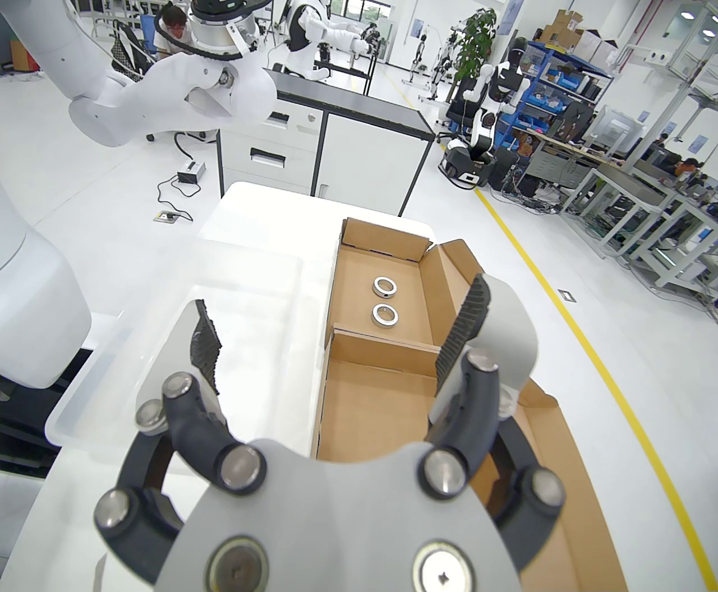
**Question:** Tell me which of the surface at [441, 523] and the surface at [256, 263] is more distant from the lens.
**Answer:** surface at [256, 263]

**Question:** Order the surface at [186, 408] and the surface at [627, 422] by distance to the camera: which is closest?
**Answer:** surface at [186, 408]

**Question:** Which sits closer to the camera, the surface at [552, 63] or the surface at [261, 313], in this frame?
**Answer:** surface at [261, 313]

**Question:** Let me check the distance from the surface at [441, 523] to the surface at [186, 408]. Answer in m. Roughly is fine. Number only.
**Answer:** 0.06

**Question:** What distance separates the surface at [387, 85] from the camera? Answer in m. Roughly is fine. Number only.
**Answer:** 4.96

